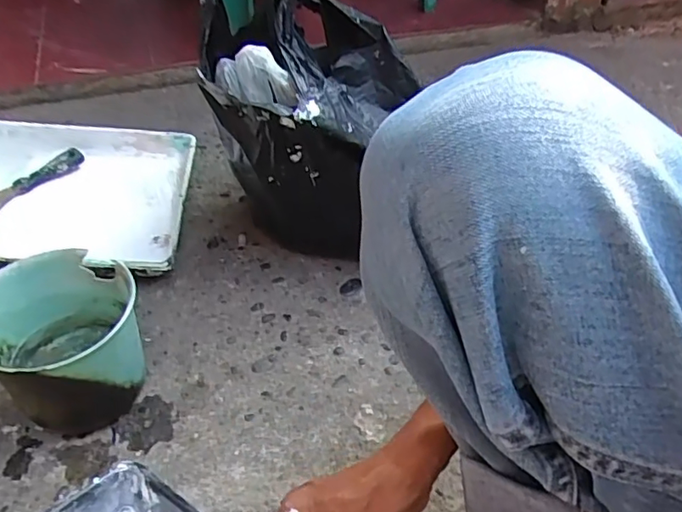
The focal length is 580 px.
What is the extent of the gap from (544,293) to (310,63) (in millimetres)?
450

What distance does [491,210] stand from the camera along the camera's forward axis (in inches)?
6.82

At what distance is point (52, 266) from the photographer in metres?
0.535

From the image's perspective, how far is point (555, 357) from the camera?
7.33 inches

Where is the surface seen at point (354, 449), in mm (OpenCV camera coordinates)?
(12, 181, 533)

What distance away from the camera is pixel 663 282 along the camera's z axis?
0.562 ft

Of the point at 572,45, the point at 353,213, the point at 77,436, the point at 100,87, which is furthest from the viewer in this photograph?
the point at 572,45

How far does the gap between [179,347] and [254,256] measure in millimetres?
163

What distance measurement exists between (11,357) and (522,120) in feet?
1.734

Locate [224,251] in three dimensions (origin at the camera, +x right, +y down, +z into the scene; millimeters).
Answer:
(-151, -5, 744)

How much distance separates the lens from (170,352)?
61.7 cm

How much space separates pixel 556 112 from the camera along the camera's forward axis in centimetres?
17.6

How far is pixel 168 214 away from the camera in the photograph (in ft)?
2.499

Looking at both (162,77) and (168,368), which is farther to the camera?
(162,77)

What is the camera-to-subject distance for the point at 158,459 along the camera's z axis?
0.520m

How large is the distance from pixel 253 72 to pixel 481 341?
447 millimetres

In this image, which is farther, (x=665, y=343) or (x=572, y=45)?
(x=572, y=45)

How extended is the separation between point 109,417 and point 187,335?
5.10 inches

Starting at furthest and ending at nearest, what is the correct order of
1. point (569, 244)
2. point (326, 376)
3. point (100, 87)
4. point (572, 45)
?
point (572, 45) → point (100, 87) → point (326, 376) → point (569, 244)

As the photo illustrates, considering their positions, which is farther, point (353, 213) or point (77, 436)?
point (353, 213)

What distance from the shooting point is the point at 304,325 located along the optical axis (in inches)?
25.43

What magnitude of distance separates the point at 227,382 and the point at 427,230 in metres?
0.446

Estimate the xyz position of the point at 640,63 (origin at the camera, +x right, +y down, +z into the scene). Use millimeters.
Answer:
(609, -391, 1191)
